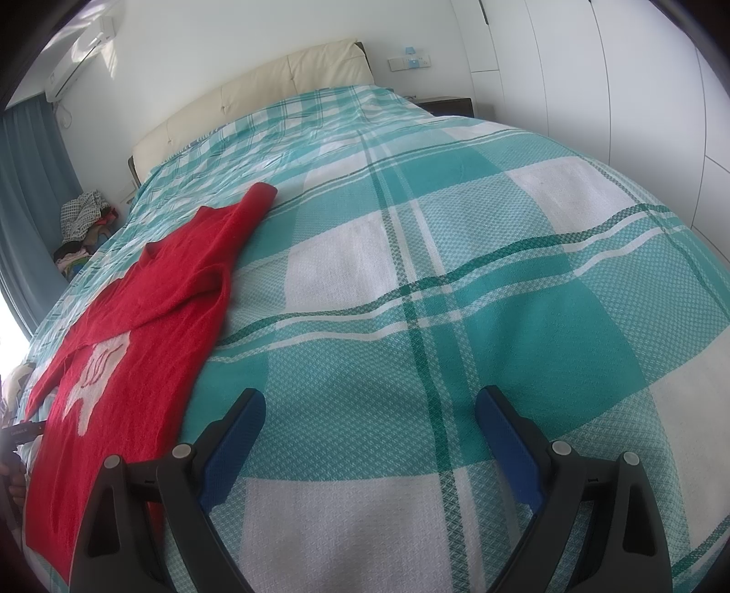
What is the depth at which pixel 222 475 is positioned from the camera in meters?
0.063

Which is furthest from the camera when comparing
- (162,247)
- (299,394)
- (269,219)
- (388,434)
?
(162,247)

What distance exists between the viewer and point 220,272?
194mm

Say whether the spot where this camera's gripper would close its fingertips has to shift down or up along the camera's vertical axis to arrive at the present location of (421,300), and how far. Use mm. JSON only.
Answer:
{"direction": "up", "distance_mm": 43}

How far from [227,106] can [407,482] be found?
1.763 m

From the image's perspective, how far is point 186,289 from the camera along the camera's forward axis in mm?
189

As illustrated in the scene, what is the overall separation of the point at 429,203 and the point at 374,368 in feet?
0.401

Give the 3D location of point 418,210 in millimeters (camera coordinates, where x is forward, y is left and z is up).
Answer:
(176, -32, 68)

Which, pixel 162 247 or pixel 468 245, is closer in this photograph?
pixel 468 245

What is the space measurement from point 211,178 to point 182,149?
66.8 cm

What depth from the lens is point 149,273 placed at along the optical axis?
28.0cm

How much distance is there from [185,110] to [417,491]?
1.970 meters

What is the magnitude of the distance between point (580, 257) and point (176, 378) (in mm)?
233

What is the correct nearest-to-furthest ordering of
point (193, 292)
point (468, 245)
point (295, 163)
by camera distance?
point (468, 245) < point (193, 292) < point (295, 163)

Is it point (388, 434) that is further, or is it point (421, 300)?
point (421, 300)

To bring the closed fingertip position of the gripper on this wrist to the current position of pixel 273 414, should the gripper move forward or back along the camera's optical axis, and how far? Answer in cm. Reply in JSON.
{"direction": "back", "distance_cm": 1.9}

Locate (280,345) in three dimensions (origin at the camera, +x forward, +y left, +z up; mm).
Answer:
(141, 46, -16)

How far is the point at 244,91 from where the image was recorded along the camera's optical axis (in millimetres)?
1063

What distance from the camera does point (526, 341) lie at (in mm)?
99

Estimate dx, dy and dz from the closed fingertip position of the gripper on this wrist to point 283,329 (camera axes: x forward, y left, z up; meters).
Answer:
(0.021, 0.049, 0.028)

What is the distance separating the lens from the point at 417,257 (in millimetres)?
152

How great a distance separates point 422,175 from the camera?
0.670 ft

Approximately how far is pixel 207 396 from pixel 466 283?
14.3 centimetres

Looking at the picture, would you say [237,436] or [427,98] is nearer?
[237,436]

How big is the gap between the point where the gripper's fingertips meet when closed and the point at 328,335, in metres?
0.034

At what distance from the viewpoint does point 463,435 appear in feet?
0.276

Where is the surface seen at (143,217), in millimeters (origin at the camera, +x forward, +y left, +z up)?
(969, 1094, 463)
